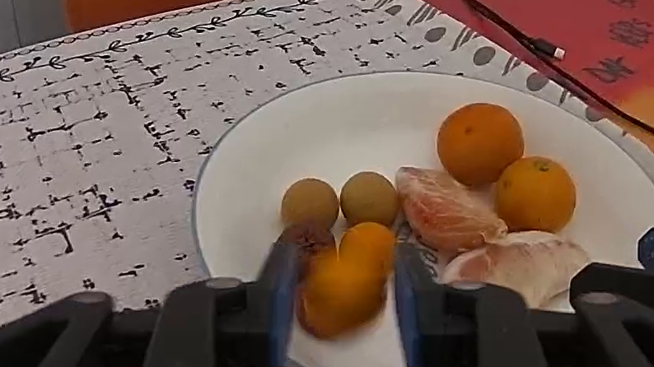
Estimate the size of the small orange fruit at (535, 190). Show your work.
True size ≈ 3.3 cm
Edge pixels: (534, 230), (537, 156)
Size in pixels = √((537 − 534)² + (230 − 156)²) = 74 px
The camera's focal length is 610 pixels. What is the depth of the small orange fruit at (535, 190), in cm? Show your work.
Distance = focal length × true size ÷ size in pixels = 610 × 3.3 ÷ 74 = 27.2 cm
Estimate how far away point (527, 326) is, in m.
0.09
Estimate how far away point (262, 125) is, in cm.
28.3
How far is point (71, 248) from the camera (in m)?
0.25
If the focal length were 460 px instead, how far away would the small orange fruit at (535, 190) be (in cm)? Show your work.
Distance = focal length × true size ÷ size in pixels = 460 × 3.3 ÷ 74 = 20.5 cm
